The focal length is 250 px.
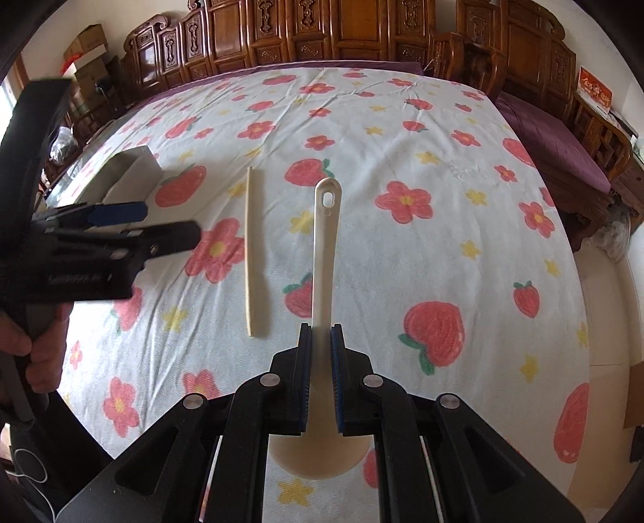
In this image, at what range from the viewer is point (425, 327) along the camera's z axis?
0.163 meters

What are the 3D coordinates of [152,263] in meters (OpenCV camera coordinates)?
(-0.174, -0.009, 0.214)

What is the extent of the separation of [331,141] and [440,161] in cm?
13.7

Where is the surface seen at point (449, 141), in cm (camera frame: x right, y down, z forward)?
(17.5, -17.8, 27.1)

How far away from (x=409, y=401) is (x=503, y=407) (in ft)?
0.437

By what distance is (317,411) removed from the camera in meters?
0.100

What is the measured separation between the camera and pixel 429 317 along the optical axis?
0.166 meters

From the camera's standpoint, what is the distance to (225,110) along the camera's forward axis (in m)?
0.379

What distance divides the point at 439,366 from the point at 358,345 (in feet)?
0.197

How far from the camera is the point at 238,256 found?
20.7 cm

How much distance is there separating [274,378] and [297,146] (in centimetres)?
27.6

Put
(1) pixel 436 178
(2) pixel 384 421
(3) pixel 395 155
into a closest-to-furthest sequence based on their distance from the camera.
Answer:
(2) pixel 384 421 < (1) pixel 436 178 < (3) pixel 395 155

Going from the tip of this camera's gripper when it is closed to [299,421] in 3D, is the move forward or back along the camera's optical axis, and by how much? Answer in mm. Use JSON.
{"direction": "back", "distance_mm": 62}

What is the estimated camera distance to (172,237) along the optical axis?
119mm

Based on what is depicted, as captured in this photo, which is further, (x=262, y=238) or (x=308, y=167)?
(x=308, y=167)

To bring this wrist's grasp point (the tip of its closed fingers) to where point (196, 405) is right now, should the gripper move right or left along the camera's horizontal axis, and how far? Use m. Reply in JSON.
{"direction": "left", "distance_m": 0.041}

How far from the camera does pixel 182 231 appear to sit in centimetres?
12.7

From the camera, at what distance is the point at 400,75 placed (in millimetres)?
421

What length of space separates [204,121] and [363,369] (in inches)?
19.04

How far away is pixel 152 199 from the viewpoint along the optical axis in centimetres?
26.8

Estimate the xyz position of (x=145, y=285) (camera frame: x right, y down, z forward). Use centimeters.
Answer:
(-17.5, 1.3, 20.3)

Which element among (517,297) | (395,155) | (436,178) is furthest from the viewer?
(395,155)

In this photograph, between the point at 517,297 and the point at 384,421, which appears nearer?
the point at 384,421

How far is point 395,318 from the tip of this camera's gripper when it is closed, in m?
0.065

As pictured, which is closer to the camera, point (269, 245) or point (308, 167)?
point (269, 245)

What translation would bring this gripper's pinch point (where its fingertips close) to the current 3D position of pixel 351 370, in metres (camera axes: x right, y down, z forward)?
(0.011, 0.002, -0.039)

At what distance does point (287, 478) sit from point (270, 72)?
2.533ft
